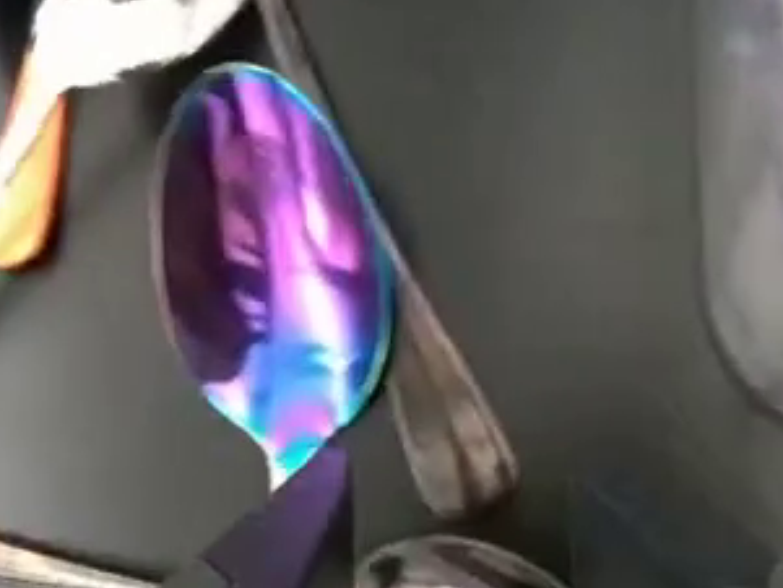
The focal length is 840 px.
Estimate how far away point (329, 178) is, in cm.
13.2
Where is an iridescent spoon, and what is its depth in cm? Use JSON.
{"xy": [271, 266], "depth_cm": 13.4}
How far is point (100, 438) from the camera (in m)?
0.16
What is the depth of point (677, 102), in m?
0.15
